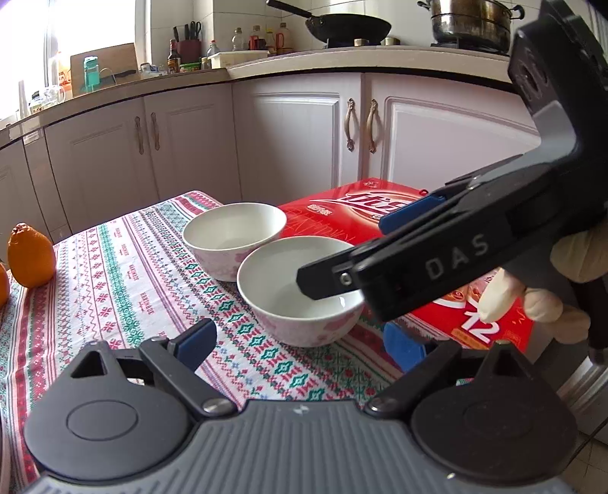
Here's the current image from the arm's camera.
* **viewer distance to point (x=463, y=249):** 3 inches
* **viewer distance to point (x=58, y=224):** 28 inches
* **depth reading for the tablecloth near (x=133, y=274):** 12 inches
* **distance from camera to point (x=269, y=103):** 34 inches
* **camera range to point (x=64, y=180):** 27 inches
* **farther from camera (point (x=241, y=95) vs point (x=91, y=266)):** point (x=241, y=95)
